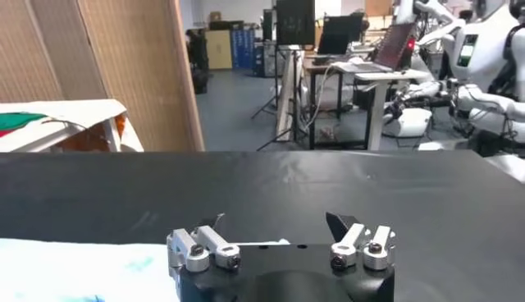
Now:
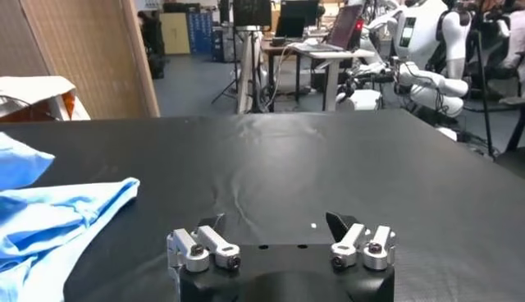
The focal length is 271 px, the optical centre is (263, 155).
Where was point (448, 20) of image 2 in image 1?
[519, 38]
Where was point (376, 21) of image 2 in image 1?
[428, 37]
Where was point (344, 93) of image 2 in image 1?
[391, 115]
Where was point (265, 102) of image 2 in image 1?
[305, 120]
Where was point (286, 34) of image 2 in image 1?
[329, 52]
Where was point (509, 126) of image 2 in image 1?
out of view
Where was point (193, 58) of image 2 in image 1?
[235, 73]
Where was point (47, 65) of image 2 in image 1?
[104, 85]
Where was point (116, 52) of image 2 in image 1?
[165, 73]
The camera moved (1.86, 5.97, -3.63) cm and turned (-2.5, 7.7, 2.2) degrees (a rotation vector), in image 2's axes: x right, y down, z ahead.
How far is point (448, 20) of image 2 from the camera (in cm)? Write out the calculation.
In image 1: (519, 38)
Lens distortion: small
Without the rotation = (519, 38) rotated by (2.5, -7.7, -2.2) degrees = (457, 29)
Disparity in x = 457 - 448 = 9 px, too small to triangulate
Estimated depth ≈ 137.3 cm
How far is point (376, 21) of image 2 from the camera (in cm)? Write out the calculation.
In image 1: (428, 37)
Lens distortion: small
Without the rotation = (428, 37) rotated by (2.5, -7.7, -2.2) degrees = (380, 26)
Disparity in y = 26 - 21 = 5 px, too small to triangulate
Estimated depth ≈ 214.4 cm
